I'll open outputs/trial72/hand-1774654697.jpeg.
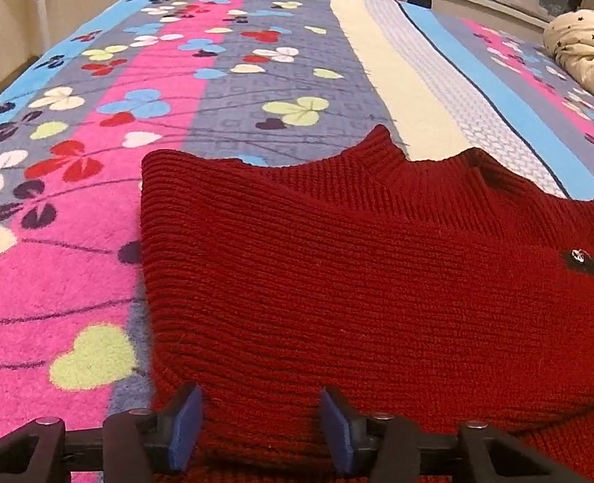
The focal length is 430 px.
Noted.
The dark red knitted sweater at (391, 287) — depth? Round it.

~21 cm

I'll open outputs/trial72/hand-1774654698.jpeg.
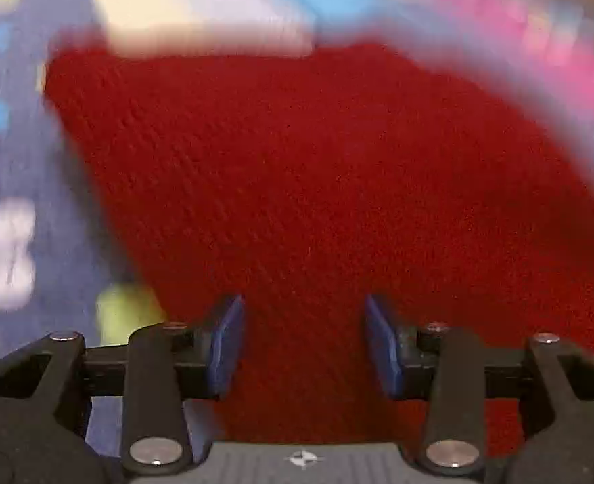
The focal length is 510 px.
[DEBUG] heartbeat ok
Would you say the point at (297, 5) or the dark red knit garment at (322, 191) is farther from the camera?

the point at (297, 5)

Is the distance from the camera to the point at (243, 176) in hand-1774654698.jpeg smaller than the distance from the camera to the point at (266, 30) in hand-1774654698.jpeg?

yes

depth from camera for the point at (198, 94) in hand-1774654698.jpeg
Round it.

~22 cm

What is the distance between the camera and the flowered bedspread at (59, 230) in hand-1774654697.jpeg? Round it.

~25 cm

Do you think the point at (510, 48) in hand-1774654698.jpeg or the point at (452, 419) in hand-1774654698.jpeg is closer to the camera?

the point at (452, 419) in hand-1774654698.jpeg

